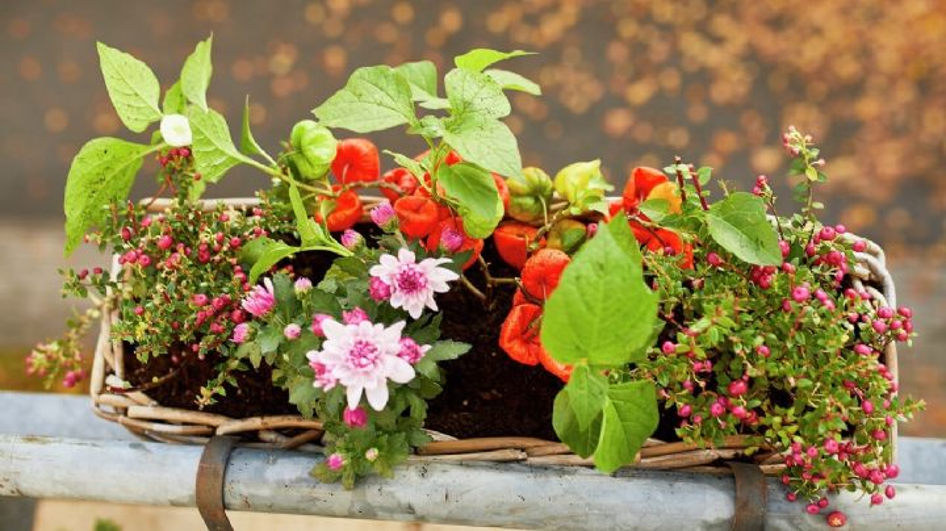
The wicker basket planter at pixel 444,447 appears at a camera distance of 109.2 cm.
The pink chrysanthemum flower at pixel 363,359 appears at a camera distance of 100.1 cm.
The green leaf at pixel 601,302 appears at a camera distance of 92.4 cm.
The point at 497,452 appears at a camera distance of 108.4 cm.
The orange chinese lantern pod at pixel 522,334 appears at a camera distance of 109.3 cm.
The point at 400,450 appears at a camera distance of 106.1 cm.
